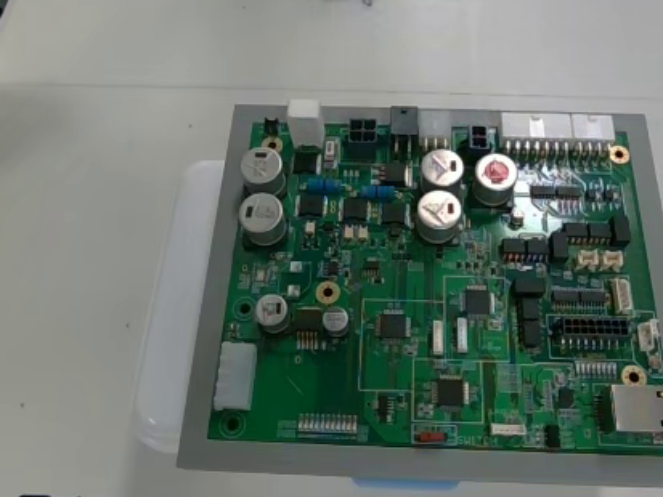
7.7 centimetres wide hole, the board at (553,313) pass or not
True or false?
False
